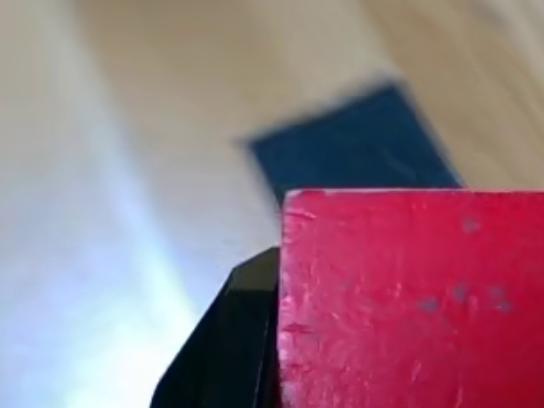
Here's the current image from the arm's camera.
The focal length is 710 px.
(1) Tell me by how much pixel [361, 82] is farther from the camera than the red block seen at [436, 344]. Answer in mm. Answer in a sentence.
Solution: Pixel [361, 82] is farther by 108 millimetres.
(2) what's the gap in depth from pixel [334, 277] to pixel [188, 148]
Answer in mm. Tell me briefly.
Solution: Roughly 102 millimetres farther from the camera.
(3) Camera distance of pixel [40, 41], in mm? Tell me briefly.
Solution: Estimated at 224 millimetres.
